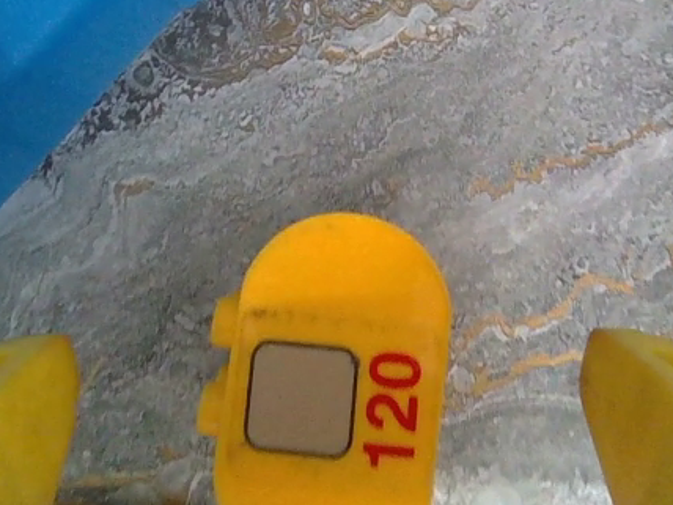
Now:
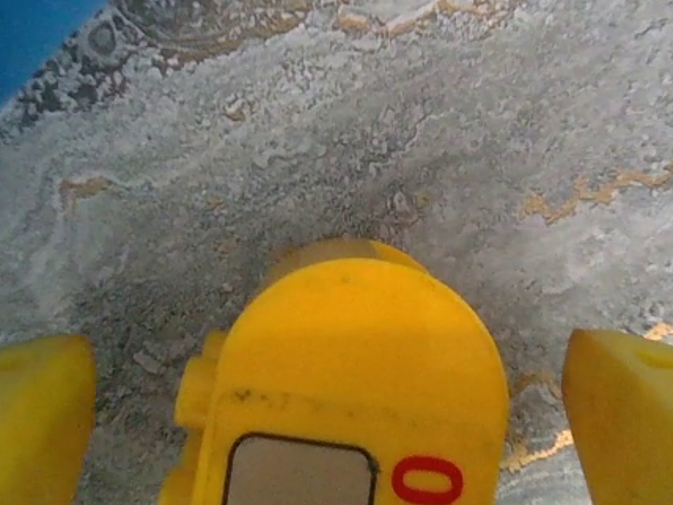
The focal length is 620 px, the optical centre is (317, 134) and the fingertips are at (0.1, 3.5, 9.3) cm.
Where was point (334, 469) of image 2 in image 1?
[326, 365]
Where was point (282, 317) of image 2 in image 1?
[285, 256]
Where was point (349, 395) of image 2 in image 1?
[336, 310]
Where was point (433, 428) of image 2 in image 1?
[397, 331]
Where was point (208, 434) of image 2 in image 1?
[235, 347]
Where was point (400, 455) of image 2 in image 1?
[374, 352]
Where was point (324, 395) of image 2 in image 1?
[318, 311]
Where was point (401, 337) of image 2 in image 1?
[371, 266]
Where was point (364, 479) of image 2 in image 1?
[349, 371]
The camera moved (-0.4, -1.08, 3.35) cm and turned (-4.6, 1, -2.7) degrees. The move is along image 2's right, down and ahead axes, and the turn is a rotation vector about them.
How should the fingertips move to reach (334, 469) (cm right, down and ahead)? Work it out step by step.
Match in image 1: (326, 365)
Lens distortion: small
Corrected for the turn = (326, 365) rotated by (4.6, -1, 2.7) degrees = (306, 310)
Disparity in y = 310 - 469 = -159 px
Pixels from centre = 310 - 134 = 176 px
Depth = (focal length * move down - pixels from centre * move ahead) / disparity = (620 * (-1.08) - 176 * 3.35) / (-159) = (-669.6 - 589.6) / (-159) = -1259.2 / (-159) = 7.9 cm
Right of the camera = (x - centre x) * depth / focal length = (334 - 317) * 7.9 / 620 = 0.2 cm
Down from the camera = (y - centre y) * depth / focal length = (469 - 134) * 7.9 / 620 = 4.3 cm
Offset = (right, down, depth) - fingertips = (0.2, 4.3, 7.9) - (0.1, 3.5, 9.3) = (0.1, 0.8, -1.4) cm
Between the fingers? yes
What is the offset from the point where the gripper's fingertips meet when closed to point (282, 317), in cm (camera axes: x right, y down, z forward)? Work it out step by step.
Match in image 1: (285, 256)
Lens distortion: small
Corrected for the turn = (285, 256) rotated by (4.6, -1, 2.7) degrees = (270, 203)
Disparity in y = 203 - 317 = -114 px
Pixels from centre = 203 - 134 = 69 px
Depth = (focal length * move down - pixels from centre * move ahead) / disparity = (620 * (-1.08) - 69 * 3.35) / (-114) = (-669.6 - 231.15) / (-114) = -900.75 / (-114) = 7.9 cm
Right of the camera = (x - centre x) * depth / focal length = (282 - 317) * 7.9 / 620 = -0.4 cm
Down from the camera = (y - centre y) * depth / focal length = (317 - 134) * 7.9 / 620 = 2.3 cm
Offset = (right, down, depth) - fingertips = (-0.4, 2.3, 7.9) - (0.1, 3.5, 9.3) = (-0.5, -1.2, -1.4) cm
Between the fingers? maybe
